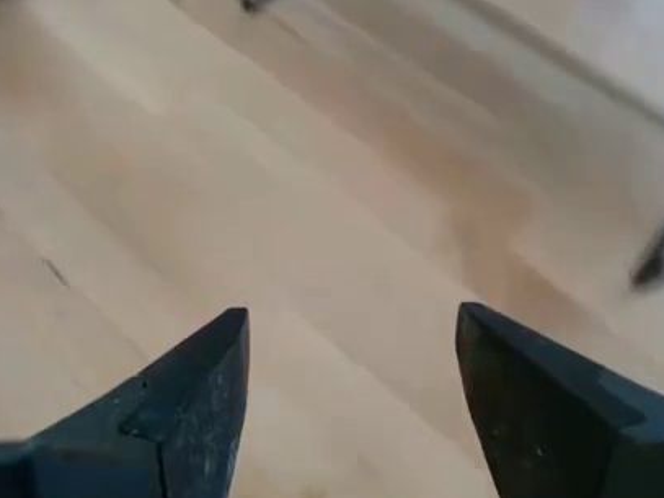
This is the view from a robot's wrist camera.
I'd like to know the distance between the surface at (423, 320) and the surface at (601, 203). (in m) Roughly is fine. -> approx 0.17m
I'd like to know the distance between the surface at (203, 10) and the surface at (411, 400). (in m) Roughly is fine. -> approx 0.38m
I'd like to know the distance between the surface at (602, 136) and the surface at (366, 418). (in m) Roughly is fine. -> approx 0.30m
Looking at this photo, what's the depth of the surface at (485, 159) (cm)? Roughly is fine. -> 44cm from the camera.
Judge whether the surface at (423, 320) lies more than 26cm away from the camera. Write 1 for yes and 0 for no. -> 1
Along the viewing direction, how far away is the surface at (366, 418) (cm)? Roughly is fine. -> Around 36cm.
